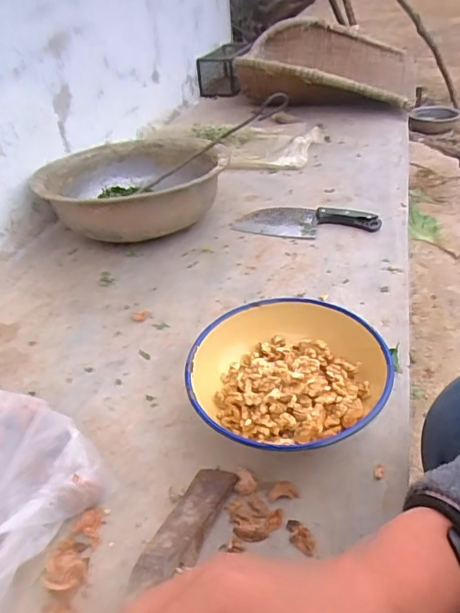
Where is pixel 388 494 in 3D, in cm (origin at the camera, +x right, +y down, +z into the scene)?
(14.4, 17.1, 43.9)

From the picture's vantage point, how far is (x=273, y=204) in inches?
35.29

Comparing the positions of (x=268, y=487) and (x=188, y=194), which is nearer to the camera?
(x=268, y=487)

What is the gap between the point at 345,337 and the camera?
0.523 m

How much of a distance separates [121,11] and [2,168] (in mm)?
530

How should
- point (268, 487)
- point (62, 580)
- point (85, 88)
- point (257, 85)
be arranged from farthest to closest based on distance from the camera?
point (257, 85), point (85, 88), point (268, 487), point (62, 580)

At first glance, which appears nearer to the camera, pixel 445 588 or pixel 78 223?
pixel 445 588

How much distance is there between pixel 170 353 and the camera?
1.988 ft

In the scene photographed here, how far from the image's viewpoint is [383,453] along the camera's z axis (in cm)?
46.9

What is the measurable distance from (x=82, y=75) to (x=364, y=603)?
0.991 m

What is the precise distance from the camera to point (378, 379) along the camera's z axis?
49.4cm

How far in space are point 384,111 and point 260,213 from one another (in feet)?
1.957

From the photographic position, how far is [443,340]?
38.84 inches

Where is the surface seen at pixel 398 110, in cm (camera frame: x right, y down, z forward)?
(42.3, -49.2, 120.9)

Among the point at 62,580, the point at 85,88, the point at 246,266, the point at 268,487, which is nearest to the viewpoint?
the point at 62,580

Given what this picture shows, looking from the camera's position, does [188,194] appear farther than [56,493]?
Yes

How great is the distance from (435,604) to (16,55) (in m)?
0.879

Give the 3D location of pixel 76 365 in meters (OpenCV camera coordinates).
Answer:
(-0.191, 0.073, 0.603)

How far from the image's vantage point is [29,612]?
1.262 ft

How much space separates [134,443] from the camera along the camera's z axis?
503 mm

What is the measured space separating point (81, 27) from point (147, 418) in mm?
787

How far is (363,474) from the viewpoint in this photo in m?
0.454

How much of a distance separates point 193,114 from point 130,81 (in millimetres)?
310
